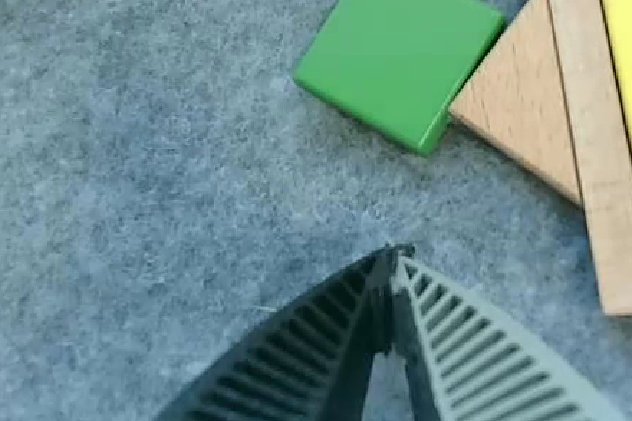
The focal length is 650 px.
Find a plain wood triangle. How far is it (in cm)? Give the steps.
Pixel: (513, 101)
Edges: (451, 112), (562, 92)
Size in the image = √((562 − 451)² + (112 − 92)²) = 113 px
Actual size ≈ 2.4 cm
Depth = focal length × actual size ÷ size in the image = 650 × 2.4 ÷ 113 = 13.8 cm
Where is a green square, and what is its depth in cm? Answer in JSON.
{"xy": [401, 40], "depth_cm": 14.5}
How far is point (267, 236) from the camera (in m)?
0.157
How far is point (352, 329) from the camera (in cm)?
10.5
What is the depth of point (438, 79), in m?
0.142
